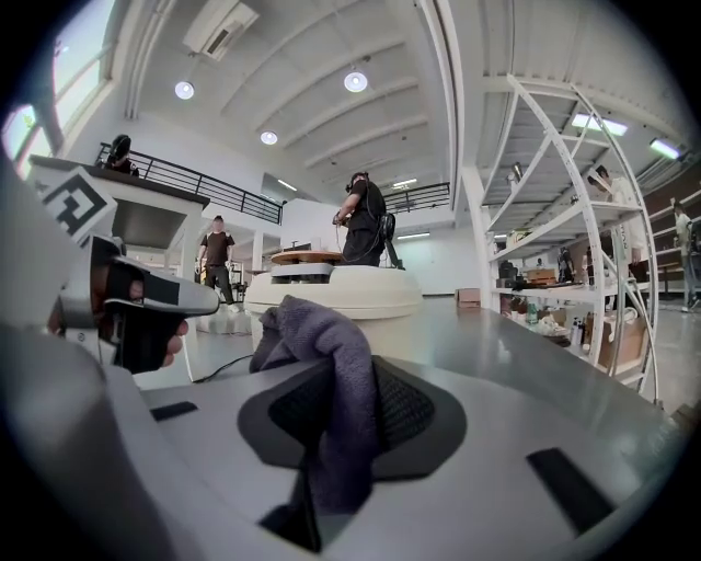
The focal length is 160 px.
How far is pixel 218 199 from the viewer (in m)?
3.91

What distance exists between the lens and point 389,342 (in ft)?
0.46

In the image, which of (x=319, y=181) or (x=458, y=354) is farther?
(x=319, y=181)

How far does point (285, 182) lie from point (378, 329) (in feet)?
24.26

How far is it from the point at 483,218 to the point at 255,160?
6.94 meters

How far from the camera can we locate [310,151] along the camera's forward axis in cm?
566.6

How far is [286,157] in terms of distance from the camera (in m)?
5.69

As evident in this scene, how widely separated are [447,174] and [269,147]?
6.99 metres

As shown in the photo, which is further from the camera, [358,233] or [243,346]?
[358,233]

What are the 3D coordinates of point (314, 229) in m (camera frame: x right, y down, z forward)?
(-1.108, -1.348, 4.765)

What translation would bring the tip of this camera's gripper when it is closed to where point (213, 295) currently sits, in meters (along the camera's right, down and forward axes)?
(-0.135, -0.032, 0.032)

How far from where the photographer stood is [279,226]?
561.3 centimetres

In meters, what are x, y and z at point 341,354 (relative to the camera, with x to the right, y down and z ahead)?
(-0.007, 0.050, 0.098)

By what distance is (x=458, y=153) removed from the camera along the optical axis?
2.23 metres

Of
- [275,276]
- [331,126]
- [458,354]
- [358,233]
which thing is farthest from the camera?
[331,126]

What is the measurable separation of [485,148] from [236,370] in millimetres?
4062

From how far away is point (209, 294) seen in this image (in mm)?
135

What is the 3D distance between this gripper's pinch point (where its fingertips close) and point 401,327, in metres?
0.07

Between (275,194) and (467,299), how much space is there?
23.487ft

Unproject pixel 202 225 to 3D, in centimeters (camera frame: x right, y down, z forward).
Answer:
(-453.4, -149.8, 386.7)

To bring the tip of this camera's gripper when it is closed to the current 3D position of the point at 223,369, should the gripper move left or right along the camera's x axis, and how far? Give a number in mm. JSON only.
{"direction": "left", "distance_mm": 608}

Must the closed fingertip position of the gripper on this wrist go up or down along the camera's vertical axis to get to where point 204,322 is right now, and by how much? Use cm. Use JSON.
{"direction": "down", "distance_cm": 51.3}

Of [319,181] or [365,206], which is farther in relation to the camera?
[319,181]

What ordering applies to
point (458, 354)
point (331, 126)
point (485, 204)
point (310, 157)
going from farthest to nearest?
point (310, 157)
point (331, 126)
point (485, 204)
point (458, 354)

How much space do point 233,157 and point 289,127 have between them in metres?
2.18

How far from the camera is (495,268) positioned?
199.3cm

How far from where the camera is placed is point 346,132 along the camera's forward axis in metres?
4.84
